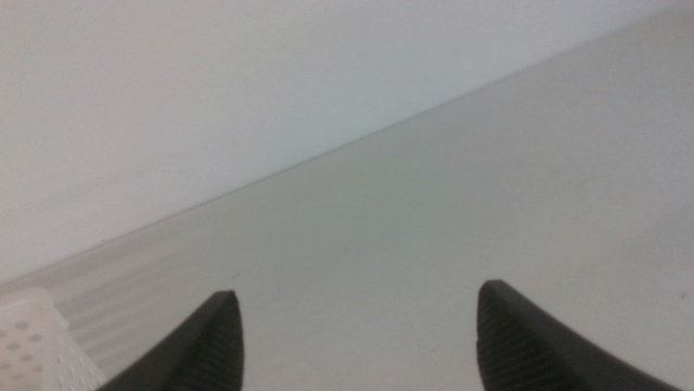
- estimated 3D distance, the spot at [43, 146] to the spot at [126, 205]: 0.11 meters.
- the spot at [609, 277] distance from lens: 0.44 meters.
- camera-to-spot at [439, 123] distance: 0.62 meters.
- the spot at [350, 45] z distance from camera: 0.53 meters.
